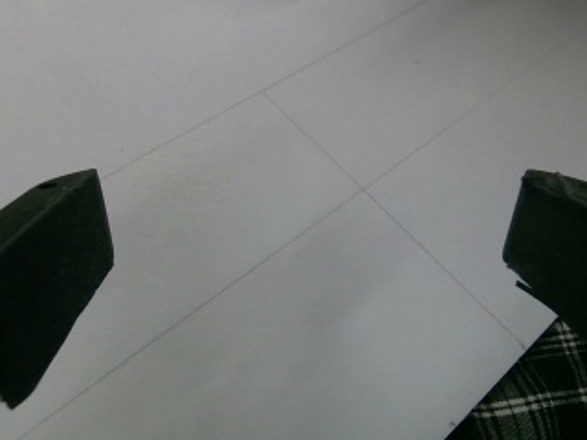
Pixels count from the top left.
Farther one, pixel (397, 182) or pixel (378, 343)? Return JSON.
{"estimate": "pixel (397, 182)"}
What is the distance between the camera and pixel (230, 87)? (in centimeters) A rough figure will do. Return JSON.
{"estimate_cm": 25}
When you look at this photo, can you tell me which of the two, pixel (235, 230) or pixel (409, 380), is positioned farther away from the camera that took it? Return JSON.
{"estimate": "pixel (235, 230)"}
Distance of pixel (409, 380) relative to pixel (397, 182)? (in centimeters) A rough figure will do. Return JSON.
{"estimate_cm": 10}
What distance separates pixel (411, 330) from the camera? (in centimeters) A rough figure will do. Return JSON.
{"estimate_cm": 19}
Camera distance of pixel (360, 290)? (in centimeters) A rough figure will do. Return JSON.
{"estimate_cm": 19}
How far is pixel (230, 87) located from pixel (360, 290)? (in centimeters) A rough figure will do. Return JSON.
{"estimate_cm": 15}
What's the spatial distance between pixel (411, 330) and pixel (235, 230)? (in centimeters) A rough figure will do. Return JSON.
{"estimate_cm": 10}
